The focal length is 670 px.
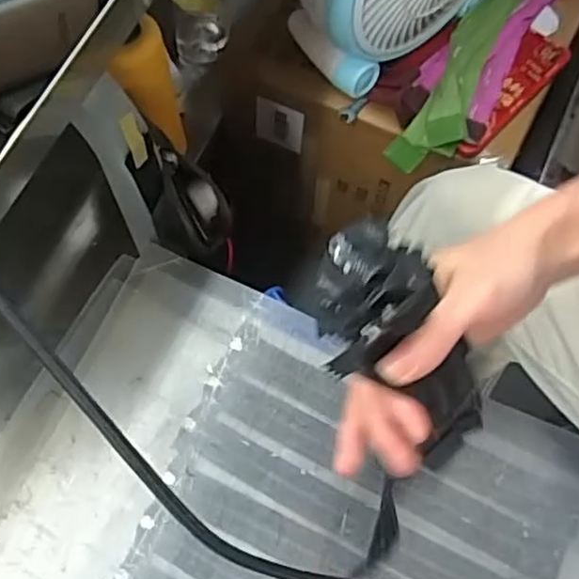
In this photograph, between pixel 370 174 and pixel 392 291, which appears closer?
pixel 392 291

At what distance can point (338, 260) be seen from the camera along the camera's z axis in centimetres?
32.3

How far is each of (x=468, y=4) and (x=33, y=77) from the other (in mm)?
544

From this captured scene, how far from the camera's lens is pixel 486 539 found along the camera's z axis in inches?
21.10

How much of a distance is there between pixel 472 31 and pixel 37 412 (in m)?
0.59

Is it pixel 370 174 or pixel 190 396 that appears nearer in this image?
pixel 190 396

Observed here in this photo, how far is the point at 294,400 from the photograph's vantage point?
561 mm

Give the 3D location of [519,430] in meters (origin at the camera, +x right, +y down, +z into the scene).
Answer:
(0.180, 0.113, 0.565)

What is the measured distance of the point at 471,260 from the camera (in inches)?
13.26

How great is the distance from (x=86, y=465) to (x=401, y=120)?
457 mm

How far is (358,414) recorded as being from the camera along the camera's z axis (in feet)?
1.11

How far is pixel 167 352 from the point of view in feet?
1.85

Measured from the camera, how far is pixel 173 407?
0.54 meters

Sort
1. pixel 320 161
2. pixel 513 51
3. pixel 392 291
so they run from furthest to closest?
1. pixel 320 161
2. pixel 513 51
3. pixel 392 291

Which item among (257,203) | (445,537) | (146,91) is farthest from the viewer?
(257,203)

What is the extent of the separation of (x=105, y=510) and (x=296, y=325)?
22.1cm

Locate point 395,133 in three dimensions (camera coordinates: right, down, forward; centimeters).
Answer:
(10.7, -16.5, 72.0)

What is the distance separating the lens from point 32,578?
0.50m

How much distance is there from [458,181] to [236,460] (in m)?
0.28

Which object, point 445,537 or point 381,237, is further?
point 445,537

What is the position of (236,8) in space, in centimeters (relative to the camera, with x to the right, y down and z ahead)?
(-8.8, -44.4, 104.4)

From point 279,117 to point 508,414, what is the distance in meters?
0.42

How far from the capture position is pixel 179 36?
0.87 metres
